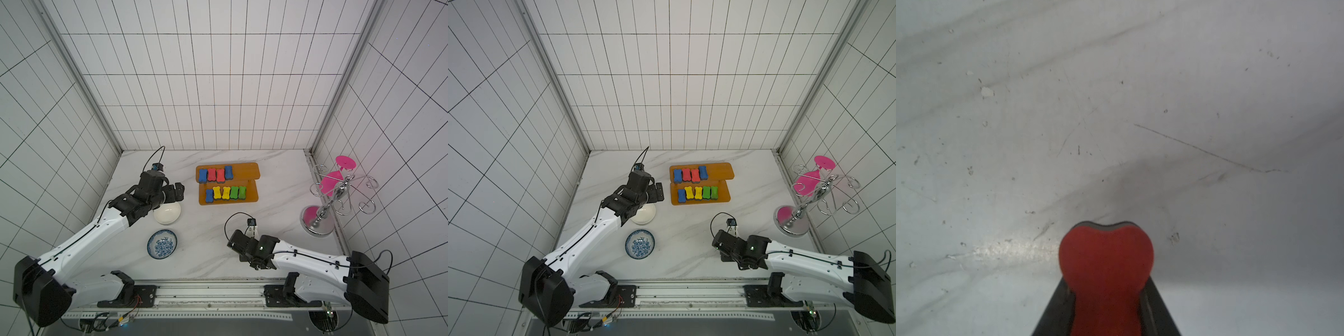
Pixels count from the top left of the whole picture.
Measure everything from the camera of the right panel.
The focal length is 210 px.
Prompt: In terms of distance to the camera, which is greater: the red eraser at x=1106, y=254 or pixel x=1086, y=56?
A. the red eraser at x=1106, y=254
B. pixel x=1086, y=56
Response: B

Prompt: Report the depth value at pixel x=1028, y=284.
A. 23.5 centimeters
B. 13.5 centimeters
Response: B

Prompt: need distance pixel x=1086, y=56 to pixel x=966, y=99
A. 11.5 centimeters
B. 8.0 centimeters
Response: B

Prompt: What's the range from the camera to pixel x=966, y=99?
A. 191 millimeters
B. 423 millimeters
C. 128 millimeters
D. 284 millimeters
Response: C

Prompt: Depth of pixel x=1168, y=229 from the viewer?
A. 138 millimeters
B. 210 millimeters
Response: A

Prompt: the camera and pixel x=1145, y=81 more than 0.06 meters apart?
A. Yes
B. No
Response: A

